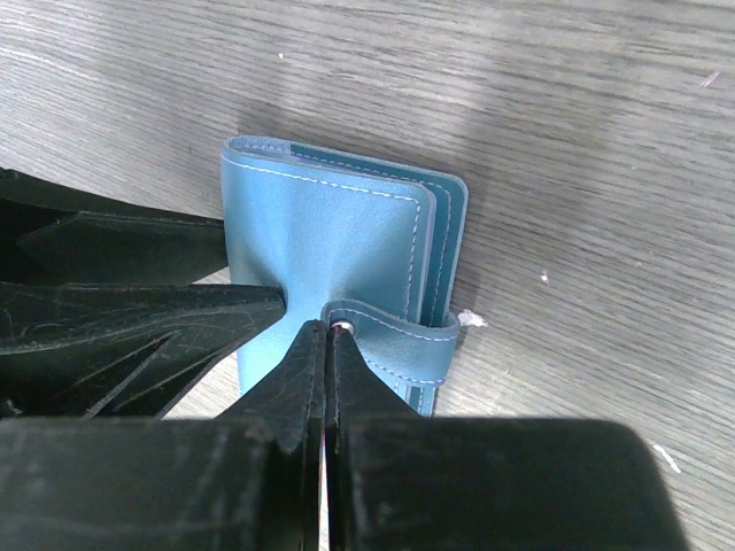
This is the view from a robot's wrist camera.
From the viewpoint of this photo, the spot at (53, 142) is 22.2cm away.
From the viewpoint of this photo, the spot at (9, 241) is 13.1cm away.
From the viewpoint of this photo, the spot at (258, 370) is 19.1cm away.
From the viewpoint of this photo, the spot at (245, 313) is 15.5cm away.
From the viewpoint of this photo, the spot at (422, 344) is 14.4cm away.
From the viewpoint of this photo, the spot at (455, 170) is 13.7cm away.
